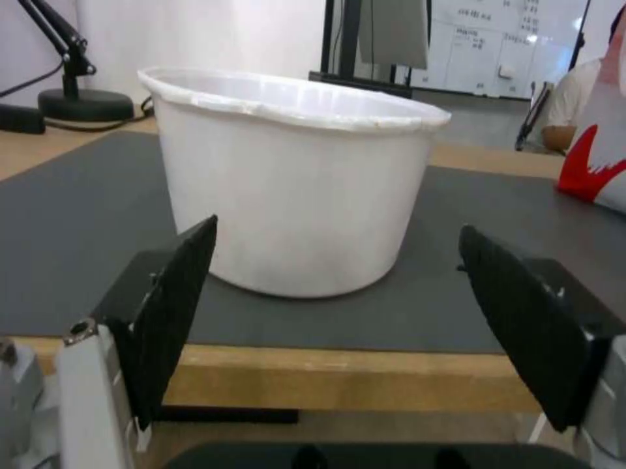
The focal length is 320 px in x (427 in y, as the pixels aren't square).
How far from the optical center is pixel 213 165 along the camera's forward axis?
0.602 ft

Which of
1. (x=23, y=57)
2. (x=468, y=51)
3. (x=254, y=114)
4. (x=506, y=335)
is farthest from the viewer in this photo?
(x=468, y=51)

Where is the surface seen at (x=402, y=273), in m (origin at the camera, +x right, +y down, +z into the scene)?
(0.072, 0.022, 0.252)

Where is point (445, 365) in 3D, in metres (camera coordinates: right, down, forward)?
(0.079, 0.058, 0.186)

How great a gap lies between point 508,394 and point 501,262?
0.422 ft

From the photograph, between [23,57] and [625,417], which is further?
[23,57]

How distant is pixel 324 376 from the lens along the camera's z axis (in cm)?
17.6

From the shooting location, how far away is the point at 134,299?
83mm

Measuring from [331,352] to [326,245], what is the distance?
5.0cm

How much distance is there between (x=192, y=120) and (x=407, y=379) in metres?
0.17

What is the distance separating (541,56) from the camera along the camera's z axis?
8.796 ft

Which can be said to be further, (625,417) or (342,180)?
(342,180)

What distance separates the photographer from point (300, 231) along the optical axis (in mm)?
194

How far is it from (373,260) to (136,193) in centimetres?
23.8

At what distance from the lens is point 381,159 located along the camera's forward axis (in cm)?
18.7

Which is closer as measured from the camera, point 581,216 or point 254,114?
point 254,114

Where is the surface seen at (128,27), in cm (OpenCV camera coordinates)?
(-41.2, -35.3, 70.1)

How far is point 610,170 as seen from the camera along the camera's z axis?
0.46 metres

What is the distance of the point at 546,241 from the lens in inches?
12.93

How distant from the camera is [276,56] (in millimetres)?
738

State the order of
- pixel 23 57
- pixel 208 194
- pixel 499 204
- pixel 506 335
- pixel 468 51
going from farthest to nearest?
1. pixel 468 51
2. pixel 23 57
3. pixel 499 204
4. pixel 208 194
5. pixel 506 335

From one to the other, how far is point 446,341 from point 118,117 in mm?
618

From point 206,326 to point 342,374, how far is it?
83mm
